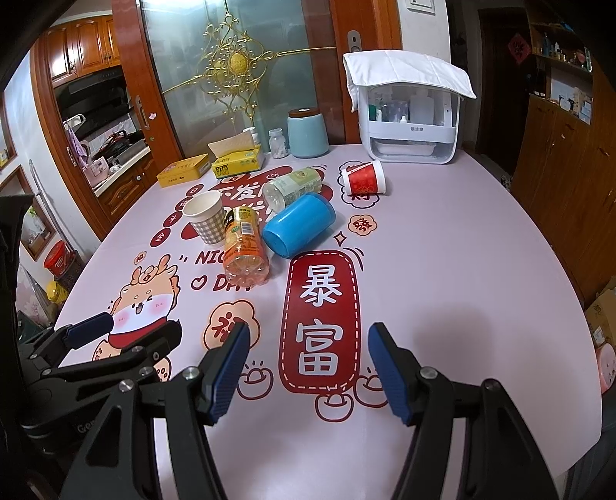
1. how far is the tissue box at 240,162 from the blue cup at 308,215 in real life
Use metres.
0.360
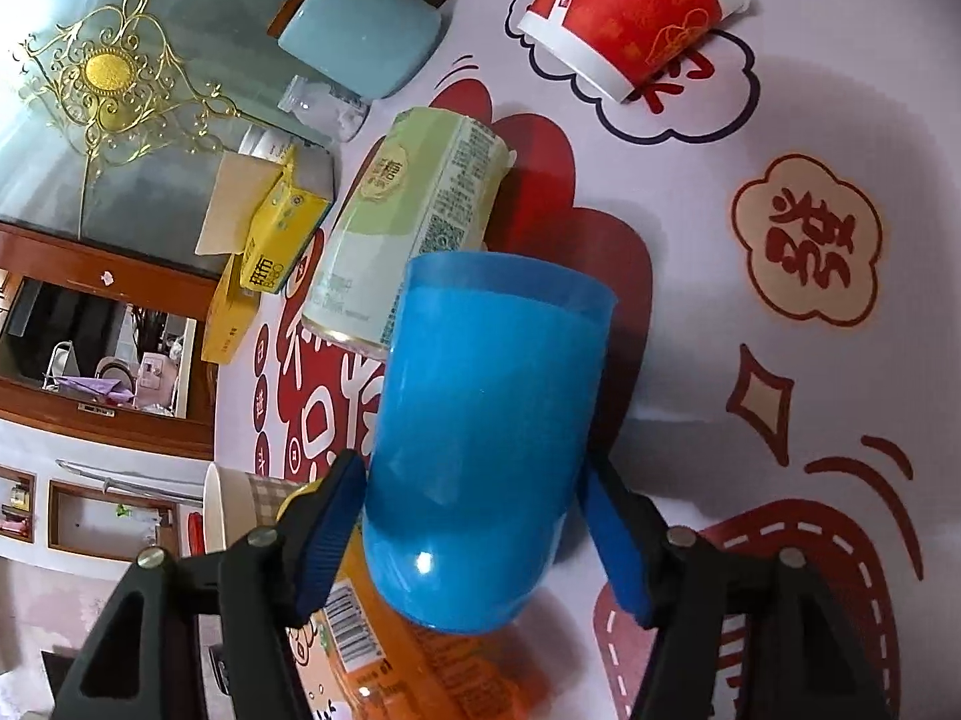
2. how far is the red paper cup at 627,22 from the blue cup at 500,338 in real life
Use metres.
0.117
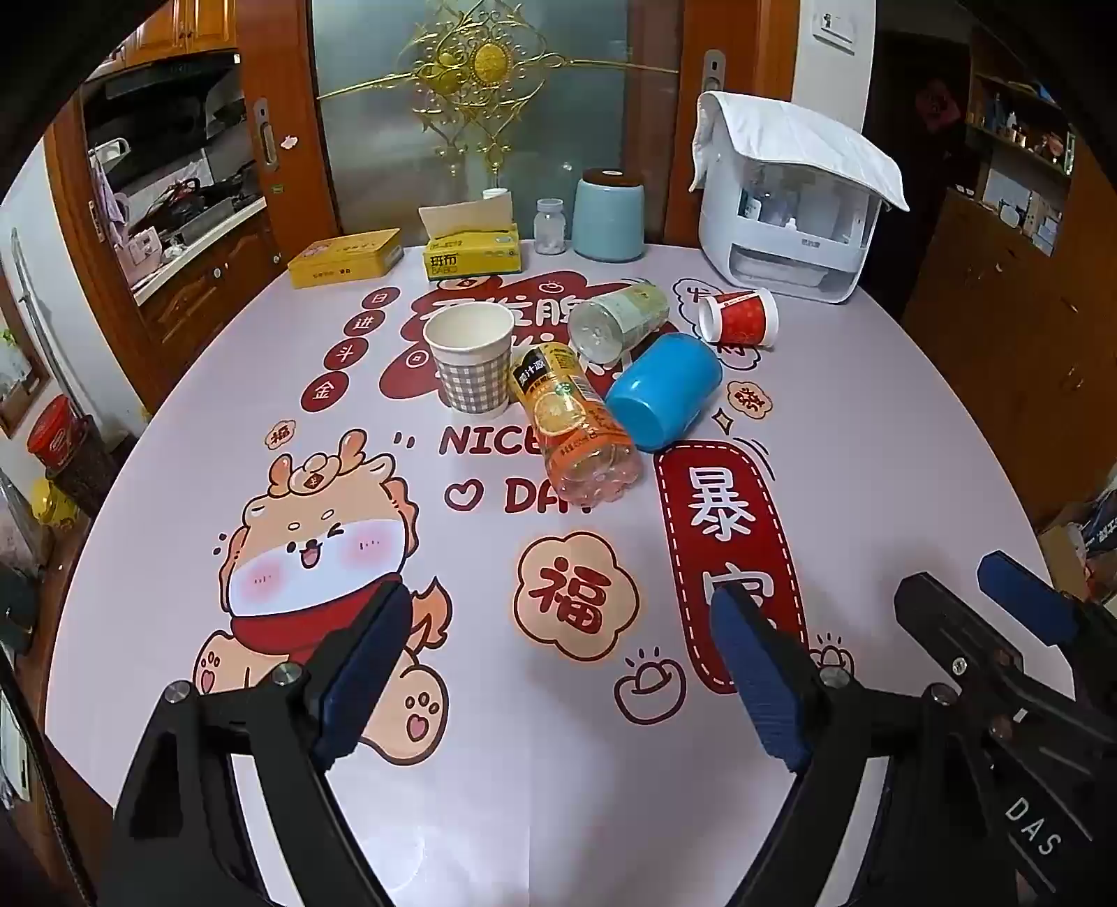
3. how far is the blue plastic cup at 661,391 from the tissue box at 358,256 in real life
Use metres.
0.523
